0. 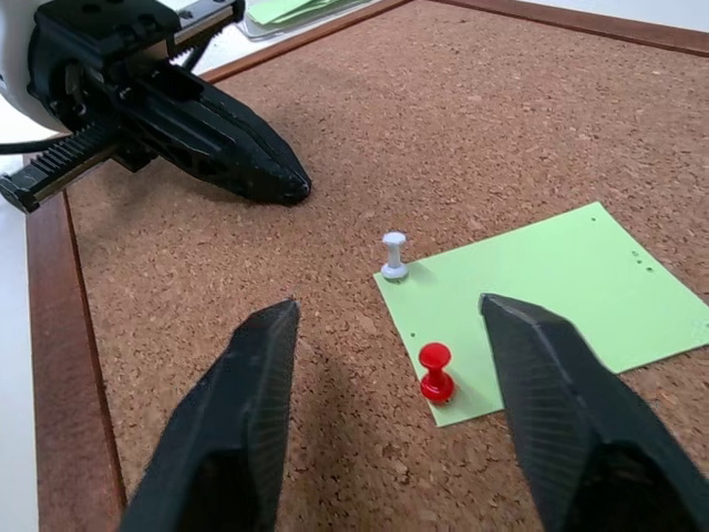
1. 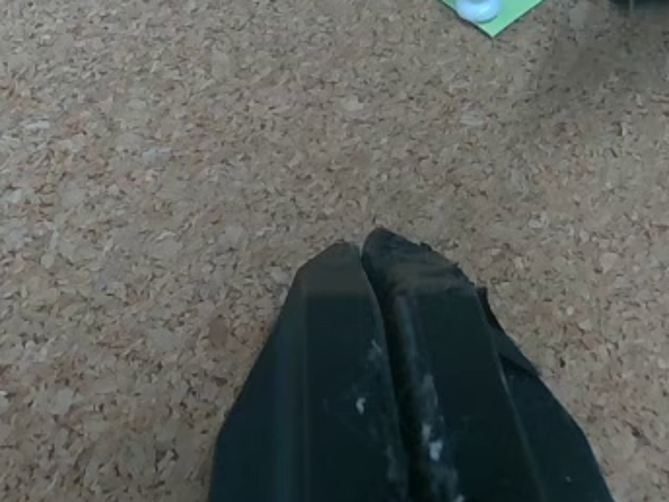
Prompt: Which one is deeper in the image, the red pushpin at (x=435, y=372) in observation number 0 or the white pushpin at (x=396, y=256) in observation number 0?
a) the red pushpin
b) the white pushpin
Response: b)

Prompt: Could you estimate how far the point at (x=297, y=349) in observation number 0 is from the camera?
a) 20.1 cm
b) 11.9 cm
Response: b)

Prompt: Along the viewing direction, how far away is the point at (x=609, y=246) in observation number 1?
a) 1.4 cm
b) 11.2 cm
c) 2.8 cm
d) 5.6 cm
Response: b)

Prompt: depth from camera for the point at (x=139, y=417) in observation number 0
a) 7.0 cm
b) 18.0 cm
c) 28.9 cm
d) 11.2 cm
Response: d)

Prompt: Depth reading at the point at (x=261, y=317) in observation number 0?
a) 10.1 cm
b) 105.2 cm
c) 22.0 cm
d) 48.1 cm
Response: a)

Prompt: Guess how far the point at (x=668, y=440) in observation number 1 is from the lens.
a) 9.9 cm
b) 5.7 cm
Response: a)

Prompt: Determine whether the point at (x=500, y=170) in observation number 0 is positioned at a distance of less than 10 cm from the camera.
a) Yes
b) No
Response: b)

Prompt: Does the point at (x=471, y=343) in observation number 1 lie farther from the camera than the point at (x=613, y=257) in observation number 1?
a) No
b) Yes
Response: a)

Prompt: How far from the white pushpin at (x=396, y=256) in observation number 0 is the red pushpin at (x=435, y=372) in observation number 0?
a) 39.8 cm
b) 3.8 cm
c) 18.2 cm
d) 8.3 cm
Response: b)

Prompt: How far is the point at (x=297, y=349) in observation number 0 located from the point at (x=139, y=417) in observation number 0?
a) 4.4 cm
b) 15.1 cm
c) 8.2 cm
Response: a)

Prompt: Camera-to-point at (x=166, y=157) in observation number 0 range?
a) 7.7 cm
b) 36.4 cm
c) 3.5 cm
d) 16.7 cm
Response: d)

